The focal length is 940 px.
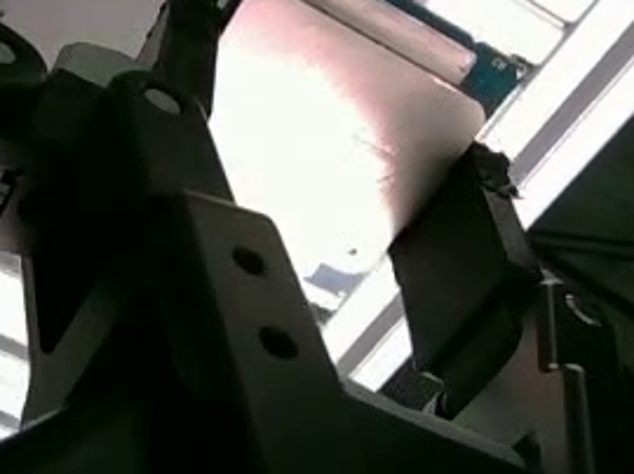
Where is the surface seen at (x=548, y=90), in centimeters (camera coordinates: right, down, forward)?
(7.4, -4.7, 30.2)

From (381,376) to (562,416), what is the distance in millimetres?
279

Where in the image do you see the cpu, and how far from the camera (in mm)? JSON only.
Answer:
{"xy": [336, 127], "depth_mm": 147}

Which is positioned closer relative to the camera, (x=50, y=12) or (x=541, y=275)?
(x=541, y=275)

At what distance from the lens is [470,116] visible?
0.475ft

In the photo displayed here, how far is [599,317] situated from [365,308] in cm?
23.6

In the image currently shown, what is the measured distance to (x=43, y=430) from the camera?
0.07 m

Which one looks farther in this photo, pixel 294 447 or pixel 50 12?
pixel 50 12

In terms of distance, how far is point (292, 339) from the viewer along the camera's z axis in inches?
3.16

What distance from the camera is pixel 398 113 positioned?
5.78 inches

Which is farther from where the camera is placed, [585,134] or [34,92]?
[585,134]

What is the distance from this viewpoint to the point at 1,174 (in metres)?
0.10

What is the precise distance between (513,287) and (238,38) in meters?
0.05

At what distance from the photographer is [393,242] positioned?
0.16 m

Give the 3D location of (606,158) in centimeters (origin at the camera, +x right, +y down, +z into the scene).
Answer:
(39.2, -10.8, 128.6)

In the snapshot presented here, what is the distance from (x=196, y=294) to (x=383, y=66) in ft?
0.24

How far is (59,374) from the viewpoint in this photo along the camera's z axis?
96 mm

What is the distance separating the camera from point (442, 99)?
144 millimetres
